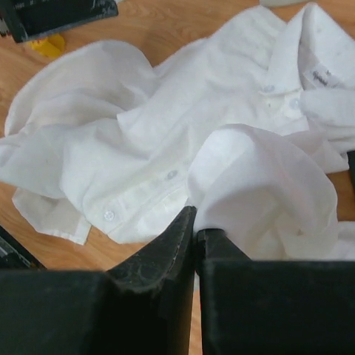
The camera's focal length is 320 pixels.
camera-to-garment @ [255, 178] distance (meters) ... 0.13
camera-to-spot at [127, 272] distance (meters) ... 0.08
camera-to-spot at [338, 211] distance (meters) ... 0.30
camera-to-spot at [56, 63] distance (meters) ... 0.47
camera-to-spot at [83, 297] distance (meters) ... 0.03
camera-to-spot at [102, 178] distance (meters) ... 0.38
